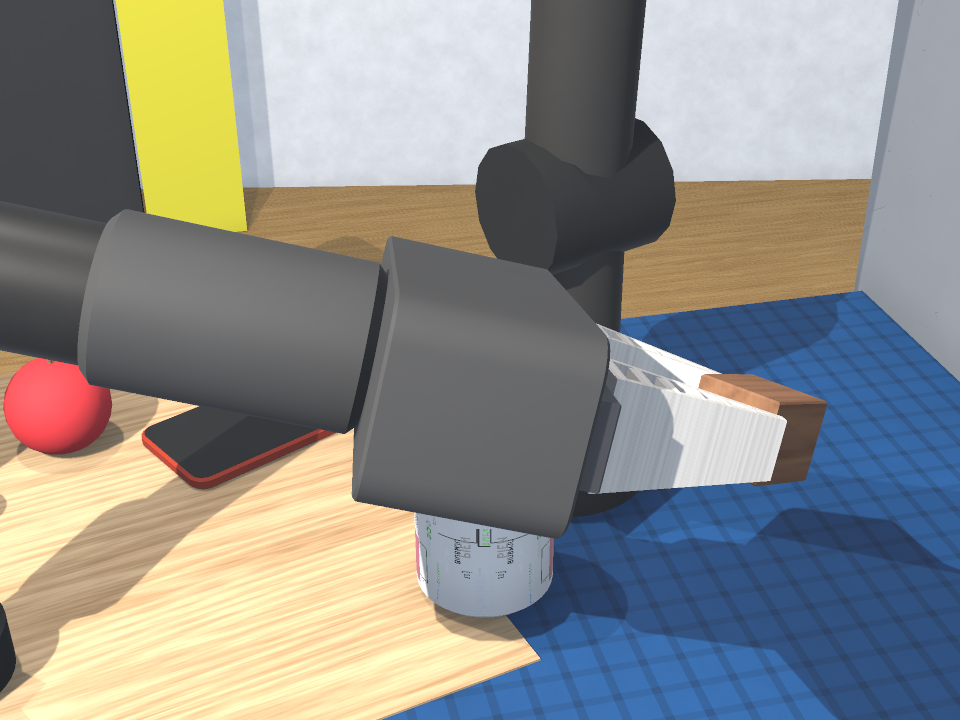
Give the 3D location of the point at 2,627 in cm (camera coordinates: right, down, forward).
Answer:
(-23.0, 12.9, 62.7)

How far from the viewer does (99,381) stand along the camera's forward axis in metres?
0.349

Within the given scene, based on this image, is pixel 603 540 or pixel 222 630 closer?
pixel 222 630

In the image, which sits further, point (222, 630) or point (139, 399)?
point (139, 399)

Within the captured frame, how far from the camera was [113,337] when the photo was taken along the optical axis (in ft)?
1.103

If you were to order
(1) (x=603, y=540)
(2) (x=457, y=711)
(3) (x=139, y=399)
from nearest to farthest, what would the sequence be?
1. (2) (x=457, y=711)
2. (1) (x=603, y=540)
3. (3) (x=139, y=399)

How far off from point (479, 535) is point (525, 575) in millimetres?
39

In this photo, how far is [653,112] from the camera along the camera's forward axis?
3144 millimetres

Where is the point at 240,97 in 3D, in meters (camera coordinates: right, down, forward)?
(-0.571, -0.625, 3.105)

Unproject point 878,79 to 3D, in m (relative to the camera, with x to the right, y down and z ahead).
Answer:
(0.952, -0.670, 3.114)

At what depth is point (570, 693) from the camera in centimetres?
63.2

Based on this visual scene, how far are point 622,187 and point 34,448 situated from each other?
392mm

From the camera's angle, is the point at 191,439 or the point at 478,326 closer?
the point at 478,326

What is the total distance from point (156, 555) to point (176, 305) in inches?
16.50

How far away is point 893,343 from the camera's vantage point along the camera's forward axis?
92.8cm

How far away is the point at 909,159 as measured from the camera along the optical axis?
0.911 m

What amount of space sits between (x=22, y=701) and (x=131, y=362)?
1.166 feet

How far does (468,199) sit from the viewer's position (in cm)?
314.6

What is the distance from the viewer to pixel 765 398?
36.4 centimetres

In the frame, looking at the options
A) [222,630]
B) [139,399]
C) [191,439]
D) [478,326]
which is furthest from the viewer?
[139,399]

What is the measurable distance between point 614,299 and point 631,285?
2047 mm

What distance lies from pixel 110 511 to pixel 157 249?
0.455 metres

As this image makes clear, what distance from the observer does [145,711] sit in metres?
0.622
